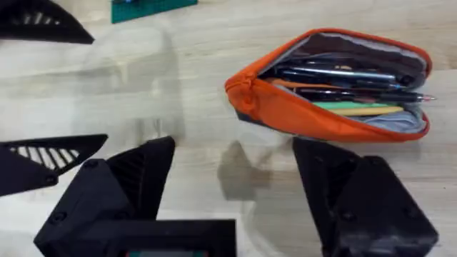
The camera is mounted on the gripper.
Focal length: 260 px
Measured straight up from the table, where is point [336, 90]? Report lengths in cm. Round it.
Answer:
4 cm
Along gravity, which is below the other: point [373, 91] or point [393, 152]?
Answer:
Point [393, 152]
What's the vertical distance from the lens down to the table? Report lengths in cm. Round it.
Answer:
36 cm
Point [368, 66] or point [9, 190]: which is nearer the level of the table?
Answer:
Point [368, 66]
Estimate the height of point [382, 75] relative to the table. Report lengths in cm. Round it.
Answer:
4 cm
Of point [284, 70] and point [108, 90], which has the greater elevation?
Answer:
Point [284, 70]
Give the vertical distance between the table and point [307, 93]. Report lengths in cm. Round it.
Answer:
4 cm
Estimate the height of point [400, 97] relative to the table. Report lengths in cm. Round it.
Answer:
5 cm
